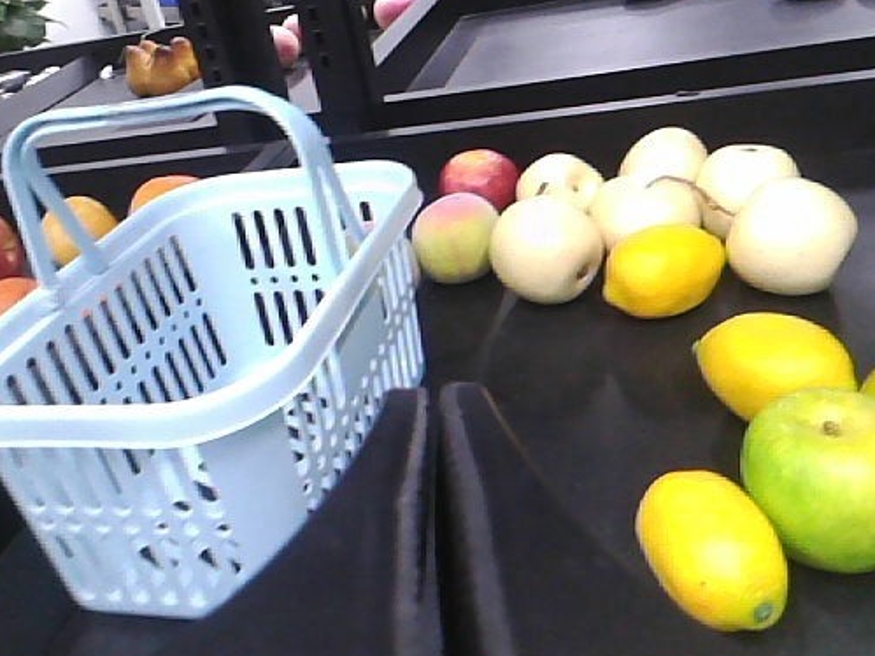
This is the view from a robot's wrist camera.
(1) Compute the lateral displacement of the basket from the center of the fingertips. Answer in a sentence.
Solution: Taken left-right from the claw, the basket is located 90 millimetres left.
(2) How far ahead along the tool axis is the basket from the TCP? Answer in a sentence.
Solution: The forward offset of the basket from the gripper's fingertips along the approach axis is 204 millimetres.
